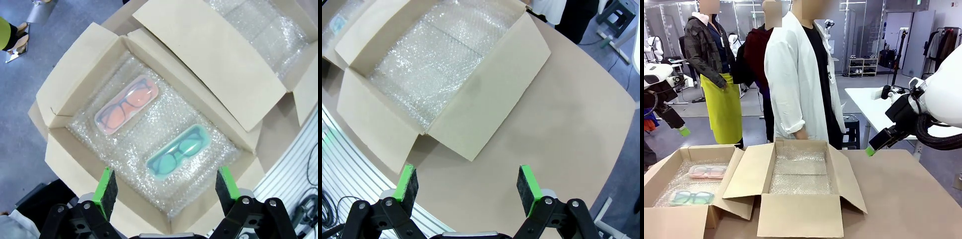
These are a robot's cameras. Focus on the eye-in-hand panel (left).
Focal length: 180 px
1. The mint green translucent eyeglass case at x=177, y=151: how wide in mm? Roughly is fine. Just the number.
47
2. Length of the mint green translucent eyeglass case at x=177, y=151 in mm? Roughly is fine. Just the number.
149
3. How much distance separates the camera from the mint green translucent eyeglass case at x=177, y=151 in mm? Roughly is fine. Just the number.
379
